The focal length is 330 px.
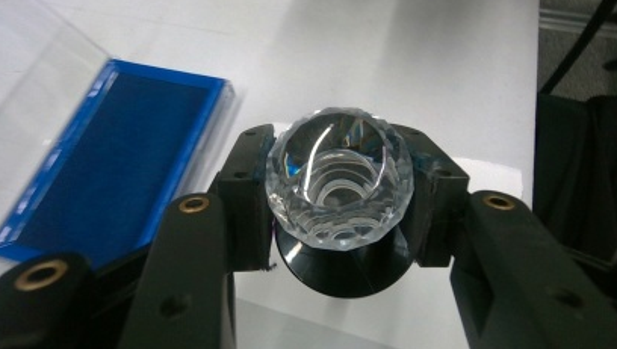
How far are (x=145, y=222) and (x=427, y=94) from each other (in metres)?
0.182

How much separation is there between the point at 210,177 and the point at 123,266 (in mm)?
129

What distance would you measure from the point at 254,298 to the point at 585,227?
23.0 centimetres

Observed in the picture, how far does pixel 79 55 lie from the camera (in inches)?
9.63

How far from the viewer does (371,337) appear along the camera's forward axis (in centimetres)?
15.7

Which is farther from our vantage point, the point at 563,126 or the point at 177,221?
the point at 563,126

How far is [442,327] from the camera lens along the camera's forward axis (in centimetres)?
15.6

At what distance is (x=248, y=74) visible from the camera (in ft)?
0.739

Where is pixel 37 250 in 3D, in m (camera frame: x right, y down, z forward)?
(-0.141, 0.039, 0.172)

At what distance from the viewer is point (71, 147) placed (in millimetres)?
194

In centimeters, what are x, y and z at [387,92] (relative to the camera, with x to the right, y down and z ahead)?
(5.1, -5.3, 21.1)

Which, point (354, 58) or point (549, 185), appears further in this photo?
point (549, 185)

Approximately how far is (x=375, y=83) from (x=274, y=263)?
5.11 inches

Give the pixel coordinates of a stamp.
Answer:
(339, 191)

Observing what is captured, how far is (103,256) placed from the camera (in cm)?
16.8

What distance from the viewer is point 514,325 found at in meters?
0.055

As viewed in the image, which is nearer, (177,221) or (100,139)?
(177,221)

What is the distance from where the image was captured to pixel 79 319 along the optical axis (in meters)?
0.056
